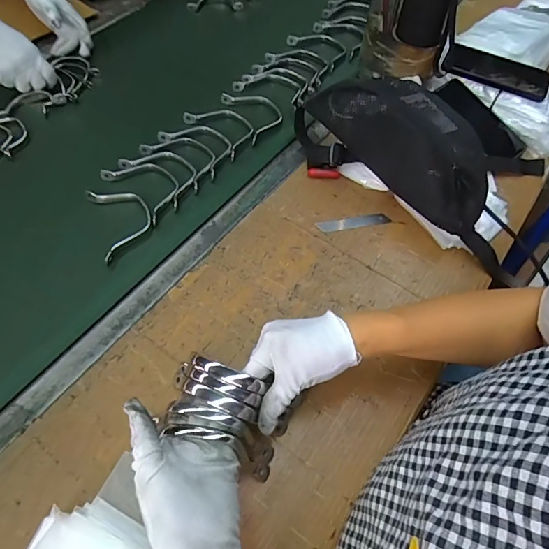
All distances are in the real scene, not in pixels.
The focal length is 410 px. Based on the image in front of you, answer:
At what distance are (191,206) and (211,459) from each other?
34.8cm

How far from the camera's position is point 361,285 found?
518 millimetres

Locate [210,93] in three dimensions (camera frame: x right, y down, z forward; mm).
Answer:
(-126, -358, 807)

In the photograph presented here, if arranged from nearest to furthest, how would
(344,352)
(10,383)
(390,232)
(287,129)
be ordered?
(344,352) → (10,383) → (390,232) → (287,129)

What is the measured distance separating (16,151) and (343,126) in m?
0.500

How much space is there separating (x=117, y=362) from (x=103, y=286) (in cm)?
11.3

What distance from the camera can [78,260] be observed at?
0.516m

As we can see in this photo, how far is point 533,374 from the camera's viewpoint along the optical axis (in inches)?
9.72

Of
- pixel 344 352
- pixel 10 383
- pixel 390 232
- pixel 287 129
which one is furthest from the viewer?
pixel 287 129

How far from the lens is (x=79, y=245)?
524 millimetres

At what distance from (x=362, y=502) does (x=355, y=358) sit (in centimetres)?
11.6

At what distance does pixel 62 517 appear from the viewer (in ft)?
1.173

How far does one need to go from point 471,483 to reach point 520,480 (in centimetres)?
3.4

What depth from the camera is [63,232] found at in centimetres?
53.0

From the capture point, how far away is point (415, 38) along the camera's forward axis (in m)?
0.640

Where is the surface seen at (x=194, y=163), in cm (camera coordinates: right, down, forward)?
(-12.4, -17.3, 63.5)

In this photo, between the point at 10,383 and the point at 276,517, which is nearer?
the point at 276,517

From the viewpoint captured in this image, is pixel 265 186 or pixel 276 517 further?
pixel 265 186

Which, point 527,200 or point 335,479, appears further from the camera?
point 527,200

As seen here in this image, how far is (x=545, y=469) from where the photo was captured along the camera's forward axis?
0.185 metres

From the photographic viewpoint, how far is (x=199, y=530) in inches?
11.54

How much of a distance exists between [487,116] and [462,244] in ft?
0.864

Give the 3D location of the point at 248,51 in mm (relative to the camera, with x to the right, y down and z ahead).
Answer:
(-53, -456, 833)
